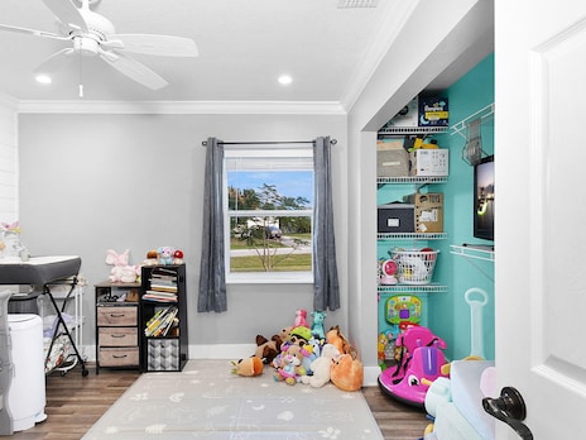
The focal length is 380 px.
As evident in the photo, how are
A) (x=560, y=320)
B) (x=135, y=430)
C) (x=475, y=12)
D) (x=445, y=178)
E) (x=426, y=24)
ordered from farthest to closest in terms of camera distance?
1. (x=445, y=178)
2. (x=135, y=430)
3. (x=426, y=24)
4. (x=475, y=12)
5. (x=560, y=320)

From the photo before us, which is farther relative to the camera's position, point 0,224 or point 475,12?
point 0,224

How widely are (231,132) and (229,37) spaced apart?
1359 mm

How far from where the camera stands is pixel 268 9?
6.98ft

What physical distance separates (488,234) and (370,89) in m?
1.30

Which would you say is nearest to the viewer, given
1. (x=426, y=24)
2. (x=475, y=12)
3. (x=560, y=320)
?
(x=560, y=320)

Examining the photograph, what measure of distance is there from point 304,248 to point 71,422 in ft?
7.86

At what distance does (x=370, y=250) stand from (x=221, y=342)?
174 centimetres

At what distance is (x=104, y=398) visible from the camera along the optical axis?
2837 millimetres

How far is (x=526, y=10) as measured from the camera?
2.68 feet

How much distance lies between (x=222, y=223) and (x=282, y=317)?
1108 millimetres

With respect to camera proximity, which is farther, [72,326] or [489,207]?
[72,326]

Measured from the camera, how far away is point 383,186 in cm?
361

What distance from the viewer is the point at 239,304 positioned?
12.2ft

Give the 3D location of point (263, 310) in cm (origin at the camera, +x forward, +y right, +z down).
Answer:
(374, -30, 90)

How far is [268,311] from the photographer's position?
12.3 ft

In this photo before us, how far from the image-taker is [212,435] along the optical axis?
2.32m

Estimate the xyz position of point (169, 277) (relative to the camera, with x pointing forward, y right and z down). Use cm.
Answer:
(343, -113, 53)

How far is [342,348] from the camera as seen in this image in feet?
10.8

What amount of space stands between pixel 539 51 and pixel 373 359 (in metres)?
2.85

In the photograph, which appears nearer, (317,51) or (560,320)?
(560,320)

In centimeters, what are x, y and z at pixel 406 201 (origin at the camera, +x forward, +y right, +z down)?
(349, 103, -16)

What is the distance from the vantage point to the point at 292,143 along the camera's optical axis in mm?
3727
